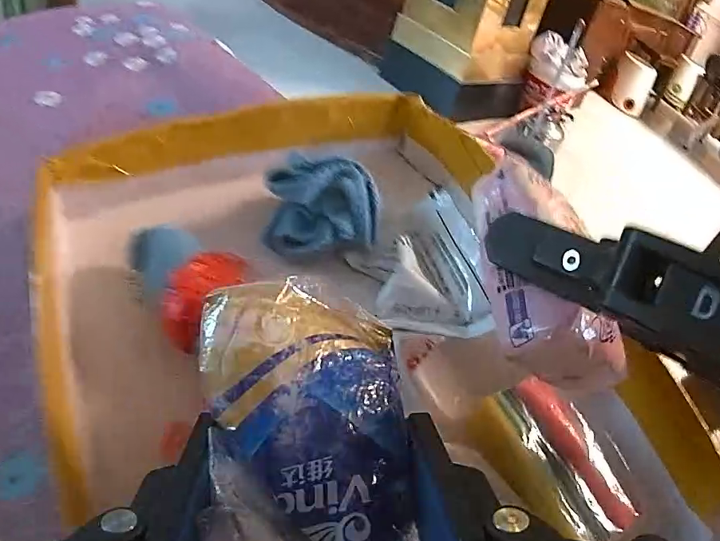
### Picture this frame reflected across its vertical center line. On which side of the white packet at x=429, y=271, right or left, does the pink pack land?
left

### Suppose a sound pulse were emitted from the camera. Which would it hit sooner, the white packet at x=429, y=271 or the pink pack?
the pink pack

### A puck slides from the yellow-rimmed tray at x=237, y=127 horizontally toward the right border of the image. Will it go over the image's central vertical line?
yes

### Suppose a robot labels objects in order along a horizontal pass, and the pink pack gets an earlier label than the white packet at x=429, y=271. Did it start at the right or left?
right

